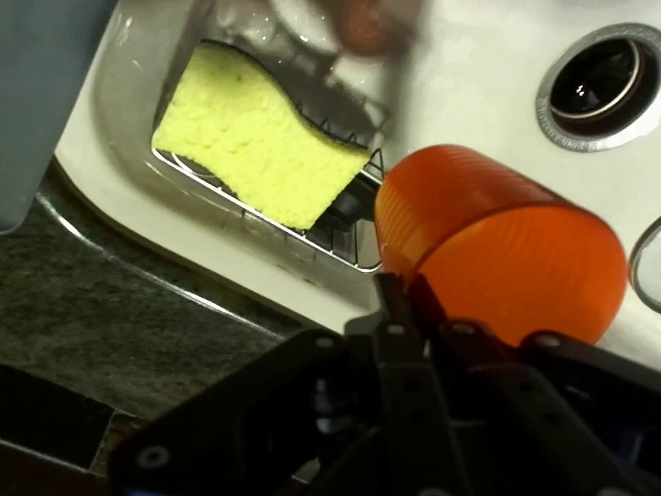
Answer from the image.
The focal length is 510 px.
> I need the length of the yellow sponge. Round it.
My estimate is 11 cm.
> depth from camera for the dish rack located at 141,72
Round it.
33 cm from the camera.
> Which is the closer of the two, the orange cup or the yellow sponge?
I'd say the orange cup.
